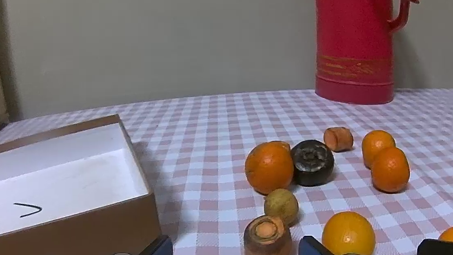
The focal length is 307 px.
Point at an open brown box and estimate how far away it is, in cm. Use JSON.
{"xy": [72, 241], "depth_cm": 15.9}
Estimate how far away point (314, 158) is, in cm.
25.3
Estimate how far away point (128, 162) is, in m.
0.300
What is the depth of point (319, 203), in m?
0.231
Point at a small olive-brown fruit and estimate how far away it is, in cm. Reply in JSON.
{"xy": [281, 206], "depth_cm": 19.8}
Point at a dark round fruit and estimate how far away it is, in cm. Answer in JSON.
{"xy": [312, 162], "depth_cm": 25.1}
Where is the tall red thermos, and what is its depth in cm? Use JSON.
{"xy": [356, 9], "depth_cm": 40.7}
